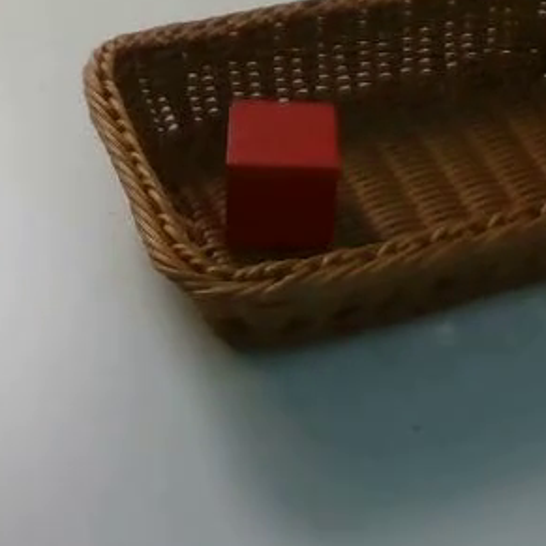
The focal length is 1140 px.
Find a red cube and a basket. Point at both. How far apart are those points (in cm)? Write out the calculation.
Red cube: at (280, 162), depth ~ 52.8 cm
Basket: at (539, 124), depth ~ 63.2 cm
Difference in the image plane ~ 14.6 cm
Depth difference = 63.2 - 52.8 = 10.4 cm
Total distance = sqrt(difference in the image plane**2 + depth difference**2) = sqrt(14.6**2 + 10.4**2) = 17.9 cm
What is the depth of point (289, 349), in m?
0.519
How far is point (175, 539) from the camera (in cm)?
45.1
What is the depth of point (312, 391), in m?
0.503
